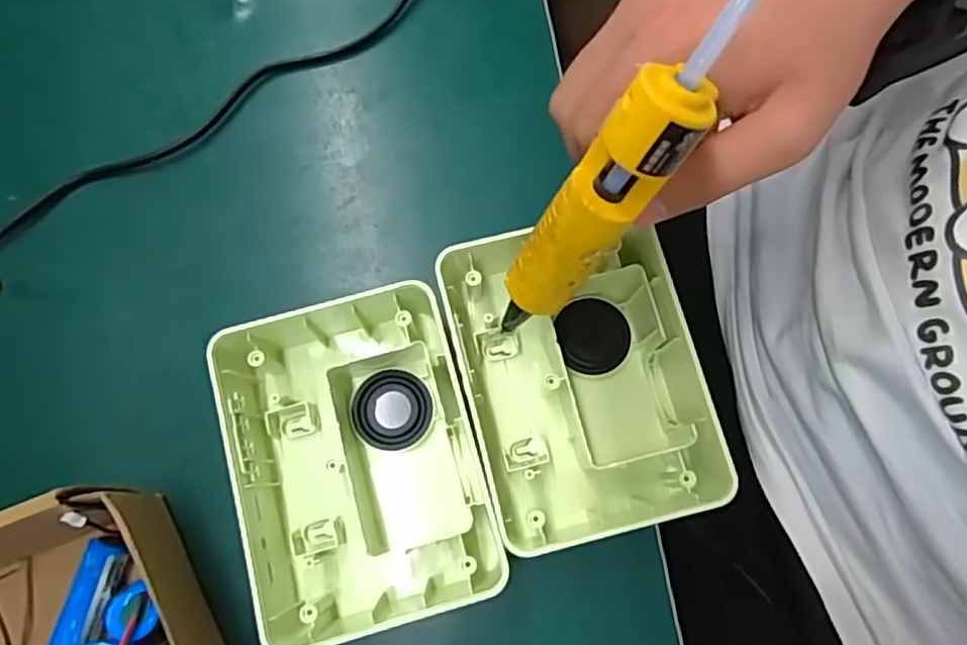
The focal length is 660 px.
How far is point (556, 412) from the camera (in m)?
0.290
